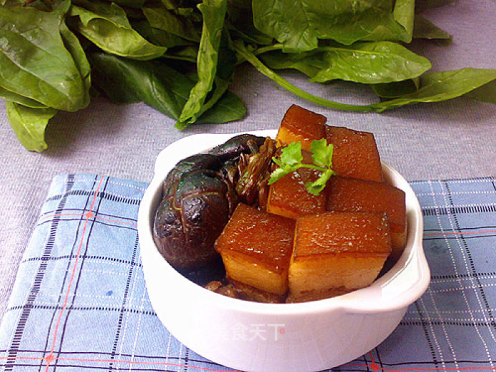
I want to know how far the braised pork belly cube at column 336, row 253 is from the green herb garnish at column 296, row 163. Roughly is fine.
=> 49 mm.
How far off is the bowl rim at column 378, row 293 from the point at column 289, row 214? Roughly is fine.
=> 55 mm.
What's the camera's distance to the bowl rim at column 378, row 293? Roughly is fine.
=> 346 mm.
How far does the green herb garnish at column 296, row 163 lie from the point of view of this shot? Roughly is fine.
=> 358 mm.
